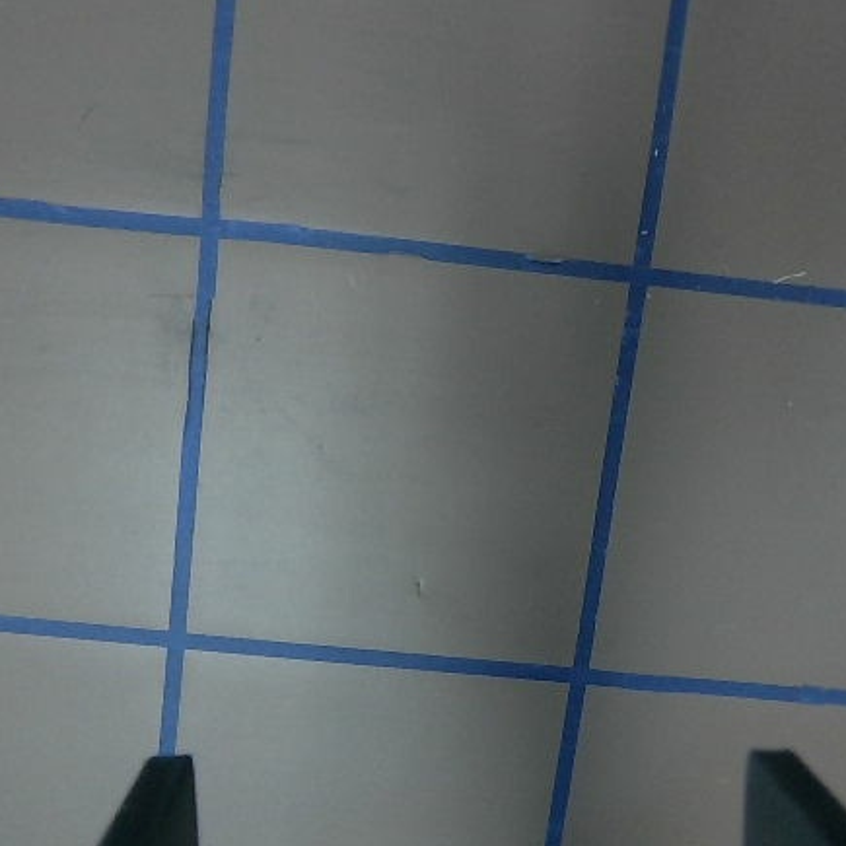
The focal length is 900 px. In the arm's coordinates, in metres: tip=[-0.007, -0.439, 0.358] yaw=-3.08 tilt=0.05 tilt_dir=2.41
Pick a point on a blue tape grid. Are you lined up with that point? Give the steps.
Blue tape grid: at (209, 228)
Spot straight below the gripper: (393, 461)
Gap right in the image ~ -0.100 m
Gap up in the image ~ 0.131 m
Image right, in the arm's axes = (cos(yaw), sin(yaw)) = (cos(-3.08), sin(-3.08)) = (-0.998, -0.062)
Image up, in the arm's axes = (-sin(yaw), cos(yaw)) = (0.062, -0.998)
Move = gap right * image right + gap up * image up = -0.100 * (-0.998, -0.062) + 0.131 * (0.062, -0.998) = (0.108, -0.125) m
New position = tip + move = (-0.007, -0.439) + (0.108, -0.125) = (0.101, -0.564) m
Length of the move = sqrt(0.108**2 + (-0.125)**2) = 0.165 m
Lined up (within 0.02 m)? 0.165 >= 0.02, so no
